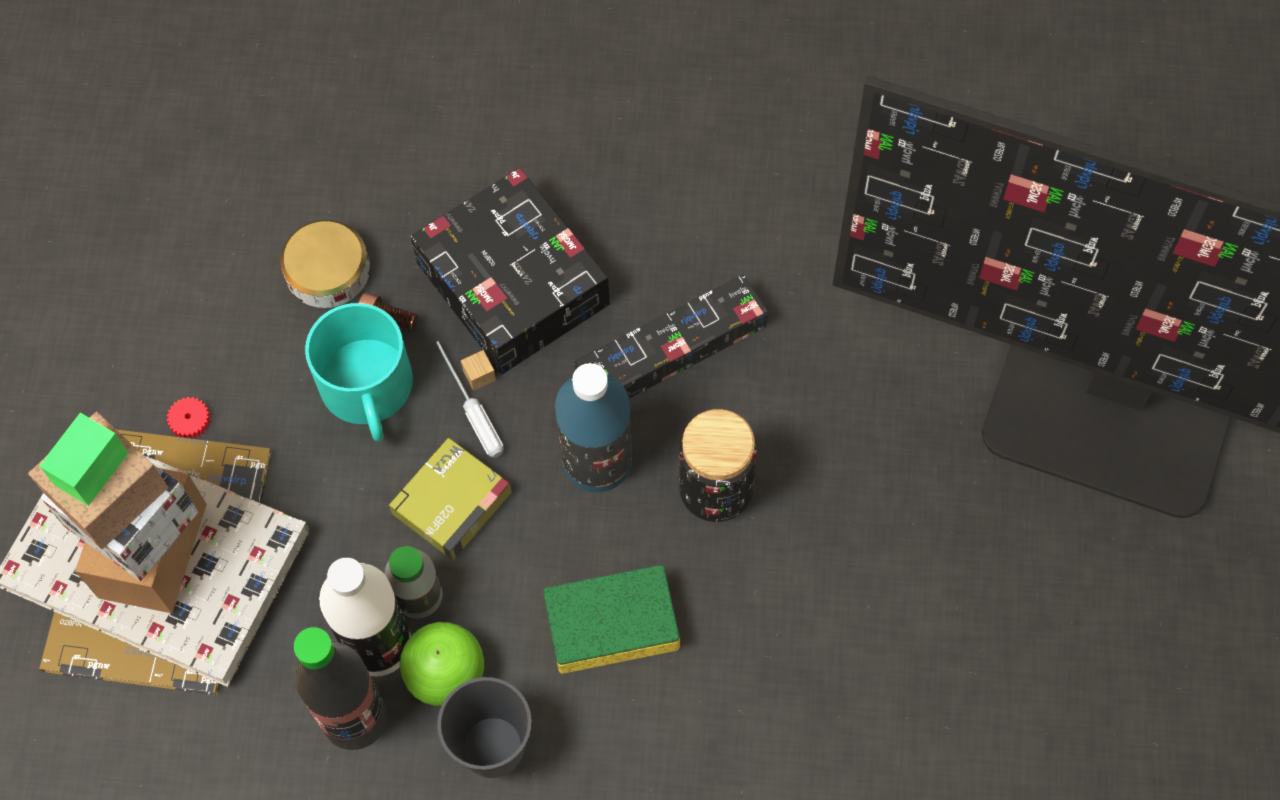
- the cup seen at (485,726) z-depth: 1.82 meters.
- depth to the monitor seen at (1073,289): 1.75 meters.
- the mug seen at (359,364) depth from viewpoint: 1.97 meters.
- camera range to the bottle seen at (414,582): 1.80 meters.
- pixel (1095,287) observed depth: 1.74 meters.
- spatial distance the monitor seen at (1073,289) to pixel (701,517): 0.41 meters.
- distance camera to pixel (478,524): 1.89 meters.
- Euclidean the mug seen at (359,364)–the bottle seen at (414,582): 0.27 meters.
